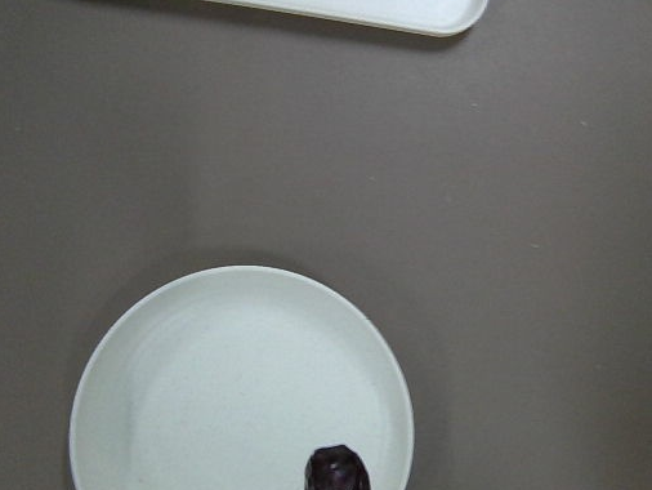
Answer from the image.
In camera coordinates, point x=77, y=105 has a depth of 0.357 m.
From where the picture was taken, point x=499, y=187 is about 0.370 m away.
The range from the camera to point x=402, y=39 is 0.377 m.
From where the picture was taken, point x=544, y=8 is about 0.387 m away.
